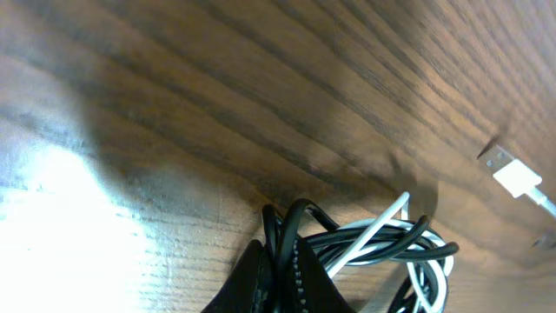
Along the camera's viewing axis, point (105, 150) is 8 cm out.
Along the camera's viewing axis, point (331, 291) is 6 cm out.
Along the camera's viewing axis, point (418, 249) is 13 cm out.
